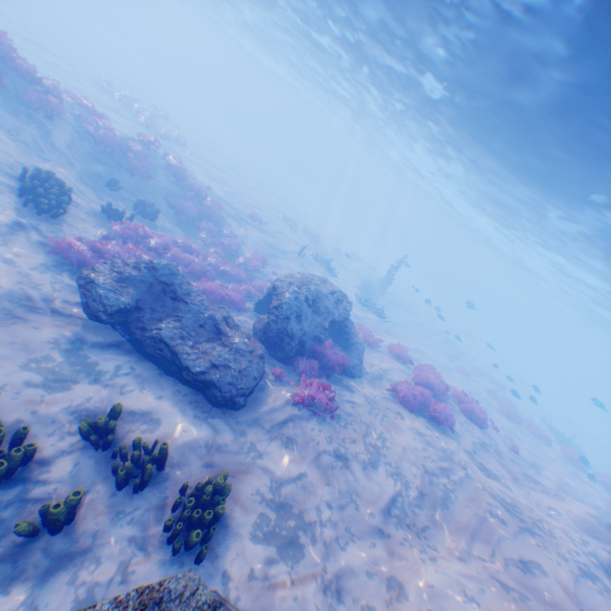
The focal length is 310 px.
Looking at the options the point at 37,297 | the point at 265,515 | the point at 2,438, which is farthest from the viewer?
the point at 37,297

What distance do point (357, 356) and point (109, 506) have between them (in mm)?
9749

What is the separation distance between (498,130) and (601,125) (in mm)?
5969

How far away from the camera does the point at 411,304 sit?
128 ft

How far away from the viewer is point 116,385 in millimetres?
6516

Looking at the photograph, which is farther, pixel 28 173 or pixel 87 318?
pixel 28 173

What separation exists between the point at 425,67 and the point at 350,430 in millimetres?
17837

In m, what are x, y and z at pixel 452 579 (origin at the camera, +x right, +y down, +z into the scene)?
(2.75, 5.16, 5.74)

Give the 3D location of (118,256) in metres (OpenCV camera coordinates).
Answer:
(-6.16, -1.62, 10.09)

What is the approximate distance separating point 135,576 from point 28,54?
30.4 m

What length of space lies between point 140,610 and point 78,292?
8.16 m

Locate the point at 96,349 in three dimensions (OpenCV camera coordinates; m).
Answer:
(-4.79, 1.02, 7.02)

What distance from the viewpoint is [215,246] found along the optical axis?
17.5m

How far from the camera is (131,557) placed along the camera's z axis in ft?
14.5

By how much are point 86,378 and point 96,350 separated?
840mm

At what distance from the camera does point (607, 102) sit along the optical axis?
970 centimetres

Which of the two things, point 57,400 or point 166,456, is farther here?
point 57,400

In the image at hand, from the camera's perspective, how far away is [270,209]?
29781mm

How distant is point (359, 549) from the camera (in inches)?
232

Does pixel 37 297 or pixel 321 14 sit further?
pixel 321 14

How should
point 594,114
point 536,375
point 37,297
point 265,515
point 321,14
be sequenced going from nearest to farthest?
1. point 265,515
2. point 37,297
3. point 594,114
4. point 321,14
5. point 536,375

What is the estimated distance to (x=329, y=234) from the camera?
40.8 meters

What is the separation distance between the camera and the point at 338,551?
5.70 metres
